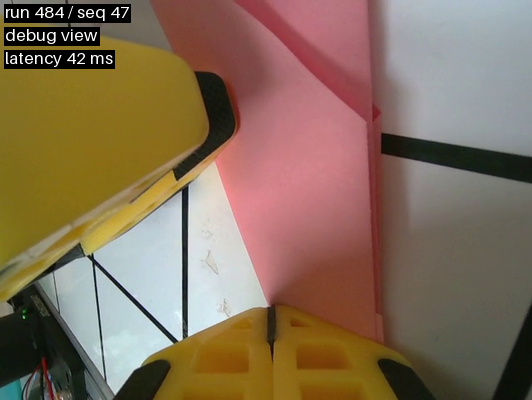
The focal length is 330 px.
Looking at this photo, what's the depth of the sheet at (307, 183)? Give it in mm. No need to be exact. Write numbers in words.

Seventy-five millimetres.

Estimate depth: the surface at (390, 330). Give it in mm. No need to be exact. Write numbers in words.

Seventy-two millimetres.

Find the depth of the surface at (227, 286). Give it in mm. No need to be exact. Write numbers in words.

One hundred ten millimetres.

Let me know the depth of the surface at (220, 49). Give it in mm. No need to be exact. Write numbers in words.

Eighty-five millimetres.

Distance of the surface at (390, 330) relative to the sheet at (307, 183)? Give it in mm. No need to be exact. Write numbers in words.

Thirty-seven millimetres.

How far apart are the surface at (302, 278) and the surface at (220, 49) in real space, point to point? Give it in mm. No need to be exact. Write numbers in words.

Sixty-two millimetres.

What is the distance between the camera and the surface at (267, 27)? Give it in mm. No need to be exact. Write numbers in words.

Seventy-three millimetres.

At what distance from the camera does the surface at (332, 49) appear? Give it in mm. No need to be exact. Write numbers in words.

Sixty-five millimetres.

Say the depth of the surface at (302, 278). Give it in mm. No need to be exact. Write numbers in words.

Eighty-two millimetres.

